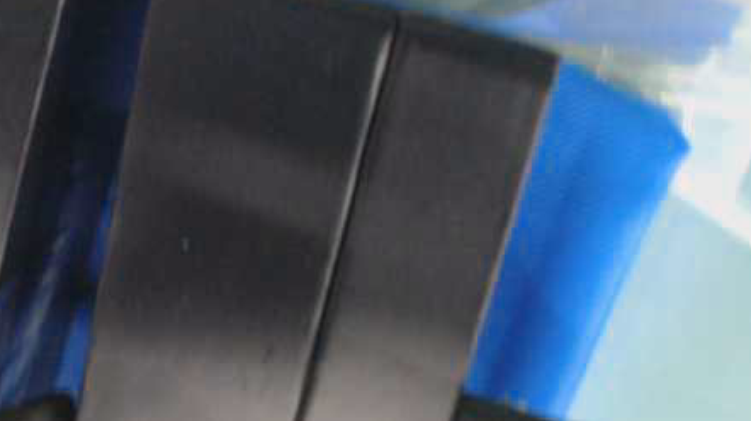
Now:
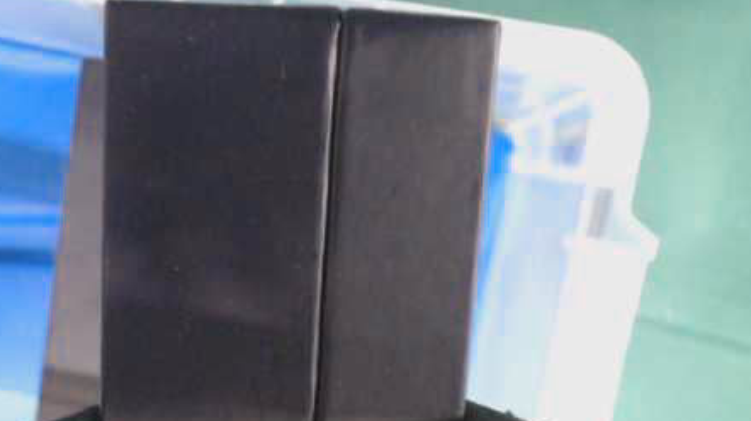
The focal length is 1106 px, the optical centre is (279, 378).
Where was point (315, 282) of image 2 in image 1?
moved
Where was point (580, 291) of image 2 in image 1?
out of view
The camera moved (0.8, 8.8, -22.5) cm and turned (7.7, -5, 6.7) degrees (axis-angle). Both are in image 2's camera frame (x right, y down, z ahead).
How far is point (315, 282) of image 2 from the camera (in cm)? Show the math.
In image 1: it moved, so can't triangulate
Depth ≈ 14.0 cm
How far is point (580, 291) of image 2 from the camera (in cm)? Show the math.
In image 1: out of view, so can't triangulate
Depth ≈ 34.1 cm
